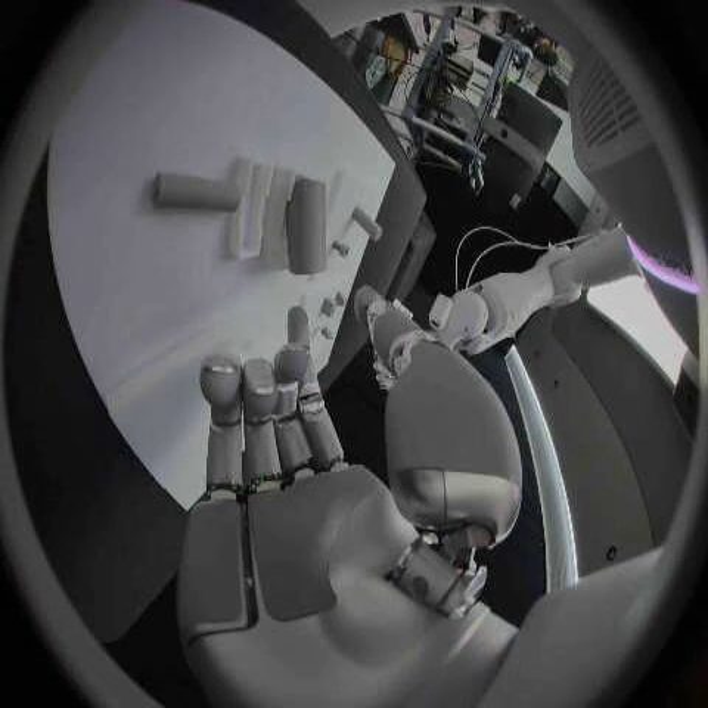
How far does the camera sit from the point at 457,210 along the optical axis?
7.037 feet

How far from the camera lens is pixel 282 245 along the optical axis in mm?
162

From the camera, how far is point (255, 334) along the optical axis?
0.19m

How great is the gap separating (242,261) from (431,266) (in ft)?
9.88

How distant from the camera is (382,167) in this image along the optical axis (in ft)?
0.78

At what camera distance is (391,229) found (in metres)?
0.41

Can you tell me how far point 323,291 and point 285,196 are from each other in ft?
0.48

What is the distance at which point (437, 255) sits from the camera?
257.1 centimetres

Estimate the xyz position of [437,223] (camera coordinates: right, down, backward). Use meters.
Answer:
(1.233, -1.448, -2.381)

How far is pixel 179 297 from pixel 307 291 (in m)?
0.16

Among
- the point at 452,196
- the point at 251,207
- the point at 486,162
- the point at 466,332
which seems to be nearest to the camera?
the point at 251,207

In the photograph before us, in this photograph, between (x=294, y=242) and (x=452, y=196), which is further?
(x=452, y=196)

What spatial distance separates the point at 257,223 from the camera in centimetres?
12.4

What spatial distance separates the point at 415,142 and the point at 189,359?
1.58 metres

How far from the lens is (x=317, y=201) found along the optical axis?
132 millimetres

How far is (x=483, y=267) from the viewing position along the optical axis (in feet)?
7.26

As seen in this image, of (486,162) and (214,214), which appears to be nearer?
(214,214)

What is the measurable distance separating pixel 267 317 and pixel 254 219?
3.64 inches

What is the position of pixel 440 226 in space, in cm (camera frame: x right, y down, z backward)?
(127.4, -141.5, -237.9)

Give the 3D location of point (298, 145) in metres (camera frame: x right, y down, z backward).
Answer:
(-0.039, -0.129, -0.119)

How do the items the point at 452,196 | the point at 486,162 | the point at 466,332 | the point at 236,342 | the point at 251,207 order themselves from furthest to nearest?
the point at 452,196 > the point at 486,162 > the point at 466,332 > the point at 236,342 > the point at 251,207

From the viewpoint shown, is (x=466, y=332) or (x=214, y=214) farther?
(x=466, y=332)

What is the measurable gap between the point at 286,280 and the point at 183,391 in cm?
13.2
